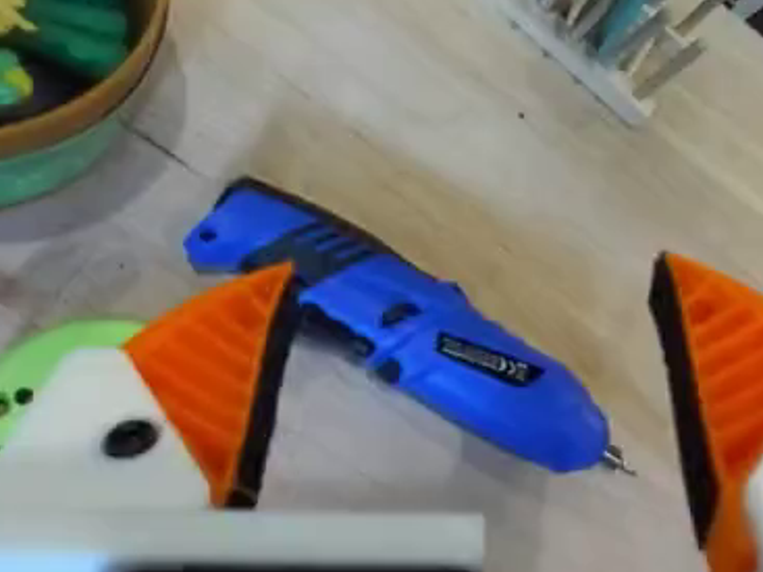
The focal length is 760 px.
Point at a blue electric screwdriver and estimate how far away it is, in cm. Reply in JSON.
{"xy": [400, 317], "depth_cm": 31.8}
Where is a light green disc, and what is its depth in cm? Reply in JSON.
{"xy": [13, 379], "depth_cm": 27.2}
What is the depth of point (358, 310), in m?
0.315
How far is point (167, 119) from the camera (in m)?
0.344
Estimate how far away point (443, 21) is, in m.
0.425
